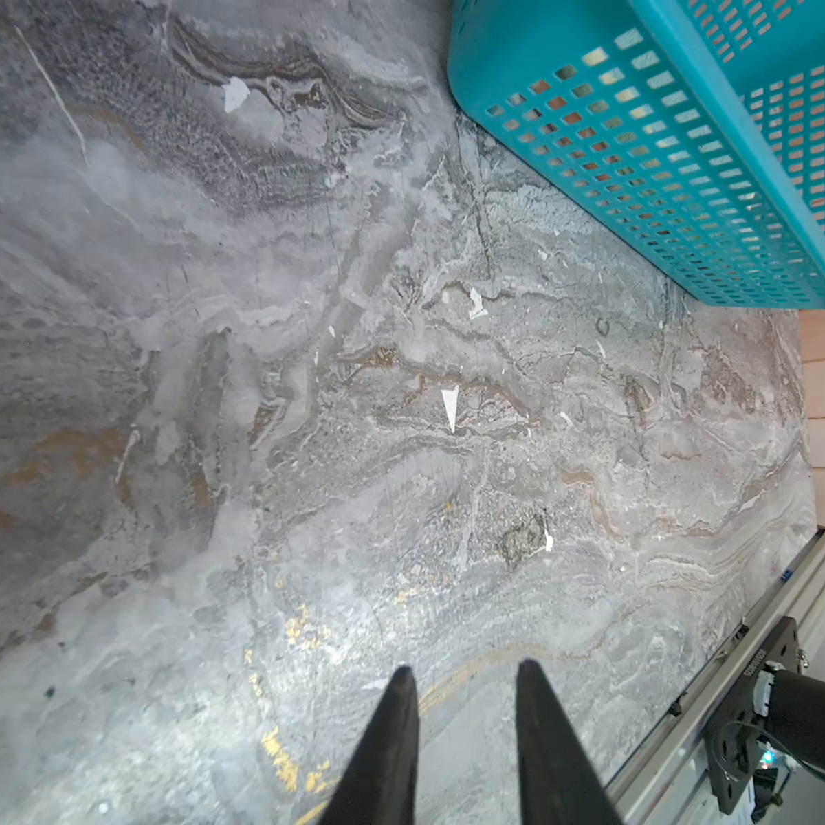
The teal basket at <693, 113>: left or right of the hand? Right
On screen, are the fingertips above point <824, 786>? Yes
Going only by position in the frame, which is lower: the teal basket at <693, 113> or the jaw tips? The jaw tips
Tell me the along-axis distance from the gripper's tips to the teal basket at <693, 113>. 14.7cm
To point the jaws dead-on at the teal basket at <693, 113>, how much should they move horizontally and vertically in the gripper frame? 9.0cm to the right, then 10.9cm up
